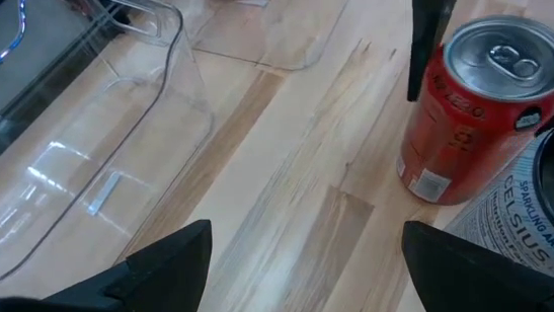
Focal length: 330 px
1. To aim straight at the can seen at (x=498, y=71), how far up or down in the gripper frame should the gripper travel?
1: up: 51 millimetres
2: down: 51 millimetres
1: up: 51 millimetres
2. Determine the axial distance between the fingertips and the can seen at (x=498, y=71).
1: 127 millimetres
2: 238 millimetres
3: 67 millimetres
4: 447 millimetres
3: 67 millimetres
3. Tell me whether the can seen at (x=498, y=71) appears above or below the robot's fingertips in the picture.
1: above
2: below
1: above
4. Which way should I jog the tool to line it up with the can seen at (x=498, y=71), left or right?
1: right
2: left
1: right
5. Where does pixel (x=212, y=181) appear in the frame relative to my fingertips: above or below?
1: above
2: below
1: above
